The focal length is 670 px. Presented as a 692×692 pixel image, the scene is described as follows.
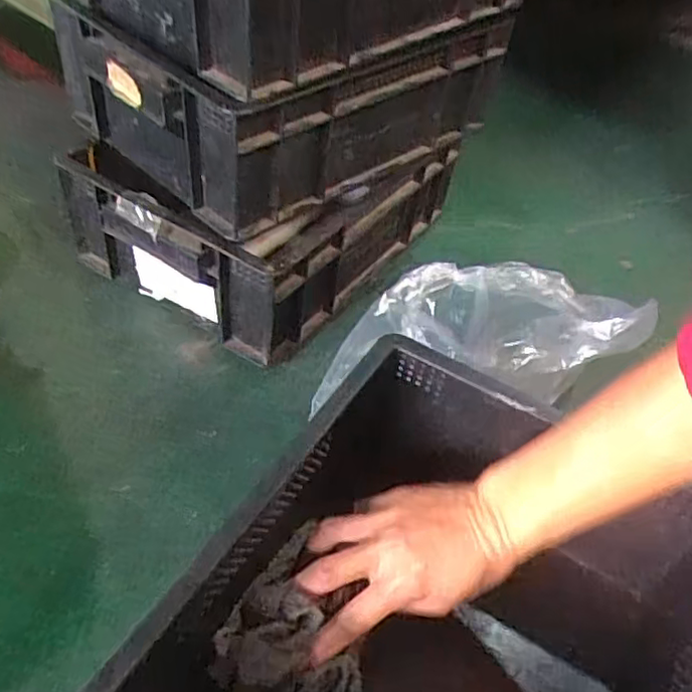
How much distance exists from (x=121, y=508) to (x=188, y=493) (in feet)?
0.155

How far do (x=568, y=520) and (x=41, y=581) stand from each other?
330mm

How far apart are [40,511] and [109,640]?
0.362 feet

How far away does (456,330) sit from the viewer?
59.1 cm

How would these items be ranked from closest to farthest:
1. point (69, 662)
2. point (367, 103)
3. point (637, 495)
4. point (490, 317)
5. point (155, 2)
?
point (637, 495) → point (69, 662) → point (155, 2) → point (367, 103) → point (490, 317)

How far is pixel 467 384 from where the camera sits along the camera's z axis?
0.438 meters

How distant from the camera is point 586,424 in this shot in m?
0.361

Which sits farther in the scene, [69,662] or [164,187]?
[164,187]

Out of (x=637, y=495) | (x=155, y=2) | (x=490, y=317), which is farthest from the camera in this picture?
(x=490, y=317)

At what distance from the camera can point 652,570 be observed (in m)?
0.454

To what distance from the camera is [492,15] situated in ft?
1.937

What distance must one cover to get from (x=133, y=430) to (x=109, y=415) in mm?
25

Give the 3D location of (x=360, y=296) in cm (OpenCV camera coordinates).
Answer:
(1.4, -4.9, 65.2)

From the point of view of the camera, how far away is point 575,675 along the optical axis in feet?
1.369

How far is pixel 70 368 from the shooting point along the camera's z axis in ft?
1.827

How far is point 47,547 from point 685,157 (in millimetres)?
1327

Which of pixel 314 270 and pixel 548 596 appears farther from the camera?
pixel 314 270

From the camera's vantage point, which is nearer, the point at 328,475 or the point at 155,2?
the point at 155,2

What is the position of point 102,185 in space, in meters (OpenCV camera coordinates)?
(-0.202, -0.133, 0.550)

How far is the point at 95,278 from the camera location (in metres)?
0.632

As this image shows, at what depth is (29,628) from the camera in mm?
409

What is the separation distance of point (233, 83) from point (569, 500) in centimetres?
33.0

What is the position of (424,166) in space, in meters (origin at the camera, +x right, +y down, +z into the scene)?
(0.078, -0.177, 0.657)
